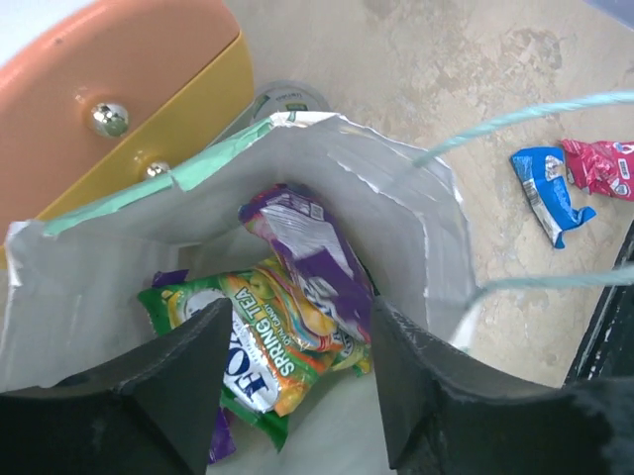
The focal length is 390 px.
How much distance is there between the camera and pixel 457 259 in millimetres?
172

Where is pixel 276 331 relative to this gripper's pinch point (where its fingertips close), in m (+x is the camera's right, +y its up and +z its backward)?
(-0.025, -0.041, -0.131)

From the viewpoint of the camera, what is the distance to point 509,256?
0.436m

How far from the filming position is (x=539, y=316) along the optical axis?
427 millimetres

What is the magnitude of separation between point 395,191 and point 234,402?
169mm

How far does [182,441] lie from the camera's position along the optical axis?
9.1cm

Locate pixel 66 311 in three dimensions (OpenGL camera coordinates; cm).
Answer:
(-12.5, -3.5, -18.7)

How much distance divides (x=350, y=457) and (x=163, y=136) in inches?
13.49

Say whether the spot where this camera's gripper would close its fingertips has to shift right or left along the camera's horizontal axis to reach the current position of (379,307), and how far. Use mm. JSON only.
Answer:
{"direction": "right", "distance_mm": 27}

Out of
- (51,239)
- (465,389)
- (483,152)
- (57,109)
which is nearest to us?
(465,389)

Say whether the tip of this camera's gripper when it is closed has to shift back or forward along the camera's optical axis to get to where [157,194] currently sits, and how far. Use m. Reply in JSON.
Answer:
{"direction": "forward", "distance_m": 0.022}

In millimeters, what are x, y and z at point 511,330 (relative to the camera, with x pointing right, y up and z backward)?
(209, -98, -421)

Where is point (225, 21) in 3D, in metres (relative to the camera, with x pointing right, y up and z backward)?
(-0.062, 0.141, -0.245)

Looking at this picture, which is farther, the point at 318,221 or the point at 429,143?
the point at 429,143

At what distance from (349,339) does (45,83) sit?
0.801 feet

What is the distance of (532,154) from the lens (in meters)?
0.438

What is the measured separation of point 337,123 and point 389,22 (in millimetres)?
391

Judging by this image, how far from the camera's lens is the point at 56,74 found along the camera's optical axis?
7.06 inches

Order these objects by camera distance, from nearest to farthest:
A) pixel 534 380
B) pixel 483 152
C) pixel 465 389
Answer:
pixel 465 389
pixel 534 380
pixel 483 152

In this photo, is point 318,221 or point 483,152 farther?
point 483,152

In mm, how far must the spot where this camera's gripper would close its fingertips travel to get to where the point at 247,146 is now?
76

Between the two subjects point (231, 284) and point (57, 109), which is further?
point (231, 284)

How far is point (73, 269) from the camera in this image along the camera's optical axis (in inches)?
7.34

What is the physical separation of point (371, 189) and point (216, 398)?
0.442 feet

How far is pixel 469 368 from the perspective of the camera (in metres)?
0.080

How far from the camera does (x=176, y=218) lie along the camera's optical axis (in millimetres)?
265

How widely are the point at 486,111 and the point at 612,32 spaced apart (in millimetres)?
221
